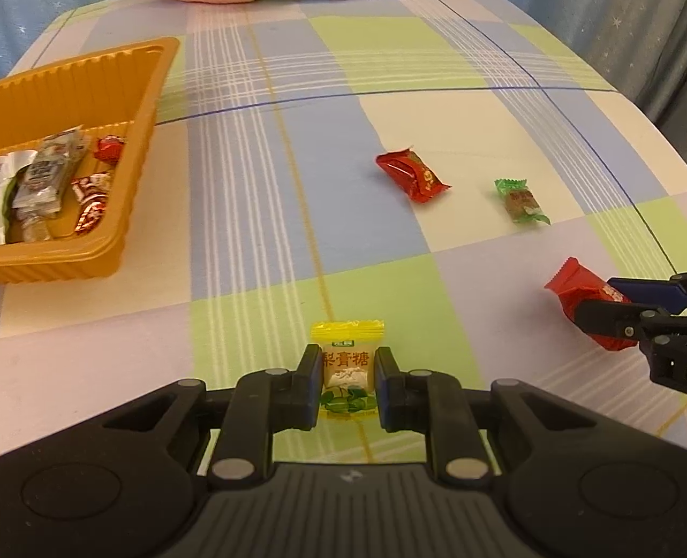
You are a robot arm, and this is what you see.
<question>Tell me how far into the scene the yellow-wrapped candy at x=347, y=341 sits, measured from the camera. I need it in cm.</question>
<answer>16 cm</answer>
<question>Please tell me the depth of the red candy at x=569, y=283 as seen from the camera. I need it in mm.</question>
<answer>199 mm</answer>
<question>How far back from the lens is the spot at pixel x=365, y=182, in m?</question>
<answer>0.28 m</answer>
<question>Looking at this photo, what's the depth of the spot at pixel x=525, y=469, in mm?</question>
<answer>57 mm</answer>
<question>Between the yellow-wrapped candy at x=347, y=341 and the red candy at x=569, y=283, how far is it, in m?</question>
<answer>0.13 m</answer>
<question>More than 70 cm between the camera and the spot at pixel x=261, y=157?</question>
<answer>no</answer>
